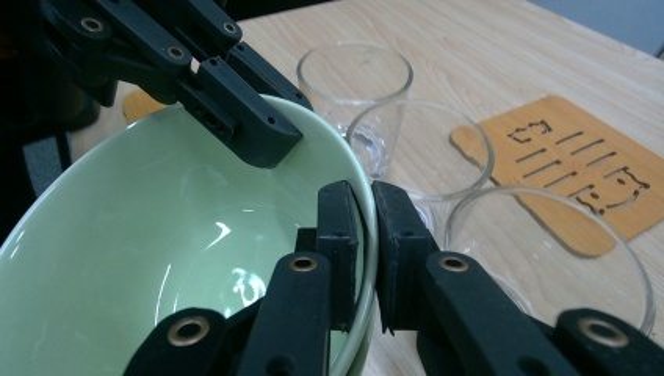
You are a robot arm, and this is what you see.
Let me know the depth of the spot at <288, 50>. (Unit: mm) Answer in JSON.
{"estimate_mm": 401}
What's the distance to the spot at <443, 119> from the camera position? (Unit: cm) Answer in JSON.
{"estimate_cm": 19.1}
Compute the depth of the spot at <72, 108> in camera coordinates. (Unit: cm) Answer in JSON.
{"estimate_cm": 17.8}
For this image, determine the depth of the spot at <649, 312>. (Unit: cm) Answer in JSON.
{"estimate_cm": 11.6}
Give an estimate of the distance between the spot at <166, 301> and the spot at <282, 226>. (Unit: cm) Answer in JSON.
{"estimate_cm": 6.4}
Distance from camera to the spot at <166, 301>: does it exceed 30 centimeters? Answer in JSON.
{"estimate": false}
